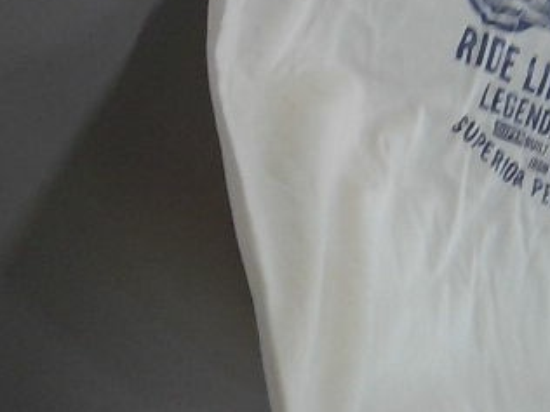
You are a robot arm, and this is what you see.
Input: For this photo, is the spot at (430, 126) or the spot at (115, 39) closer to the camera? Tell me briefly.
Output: Looks like the spot at (115, 39).
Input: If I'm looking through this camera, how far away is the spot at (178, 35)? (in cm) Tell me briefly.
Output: Depth: 32.7 centimeters.
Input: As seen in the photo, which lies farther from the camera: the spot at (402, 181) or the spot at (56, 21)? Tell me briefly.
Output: It's the spot at (402, 181).
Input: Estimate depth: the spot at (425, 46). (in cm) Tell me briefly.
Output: It's 36.8 centimeters away.
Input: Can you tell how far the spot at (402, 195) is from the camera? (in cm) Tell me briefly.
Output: It's about 36.5 centimeters away.
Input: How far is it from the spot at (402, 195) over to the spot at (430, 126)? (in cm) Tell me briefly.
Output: Close to 3.6 centimeters.
